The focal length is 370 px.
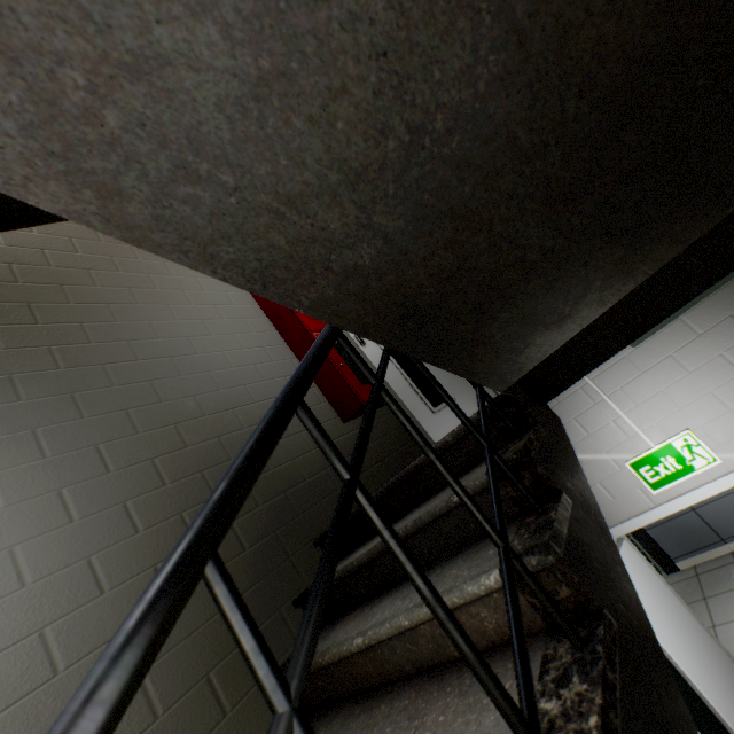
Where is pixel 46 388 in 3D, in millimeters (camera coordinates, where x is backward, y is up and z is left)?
(-1872, -108, 1635)

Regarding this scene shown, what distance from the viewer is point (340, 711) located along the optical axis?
1.32 metres

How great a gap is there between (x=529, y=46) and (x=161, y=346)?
2.53 m

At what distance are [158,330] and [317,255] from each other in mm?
2211

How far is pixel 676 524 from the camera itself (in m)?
5.35

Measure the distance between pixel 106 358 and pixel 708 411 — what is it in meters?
3.93

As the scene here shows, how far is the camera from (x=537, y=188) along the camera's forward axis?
813mm

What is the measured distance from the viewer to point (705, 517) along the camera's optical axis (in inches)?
203

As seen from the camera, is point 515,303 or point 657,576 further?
point 657,576

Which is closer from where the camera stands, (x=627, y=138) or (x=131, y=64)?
(x=131, y=64)

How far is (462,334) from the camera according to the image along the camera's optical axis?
3.64 feet

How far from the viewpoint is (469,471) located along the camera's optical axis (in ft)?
5.12

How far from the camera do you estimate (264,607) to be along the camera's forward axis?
71.6 inches

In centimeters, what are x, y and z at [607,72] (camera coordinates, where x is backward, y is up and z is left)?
(-68, 54, -44)

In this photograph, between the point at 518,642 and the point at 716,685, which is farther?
the point at 716,685

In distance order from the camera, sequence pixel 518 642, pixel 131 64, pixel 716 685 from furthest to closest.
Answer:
pixel 716 685 > pixel 518 642 > pixel 131 64

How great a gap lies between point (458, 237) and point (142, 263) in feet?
9.53

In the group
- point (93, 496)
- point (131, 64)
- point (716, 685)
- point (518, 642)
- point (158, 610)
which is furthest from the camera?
point (716, 685)

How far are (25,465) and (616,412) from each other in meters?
3.63

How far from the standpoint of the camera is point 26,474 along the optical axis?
5.24 feet

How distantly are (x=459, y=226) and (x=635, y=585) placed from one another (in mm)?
3106

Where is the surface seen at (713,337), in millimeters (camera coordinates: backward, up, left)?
(-2463, 196, -2328)

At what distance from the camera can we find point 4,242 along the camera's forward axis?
7.47ft
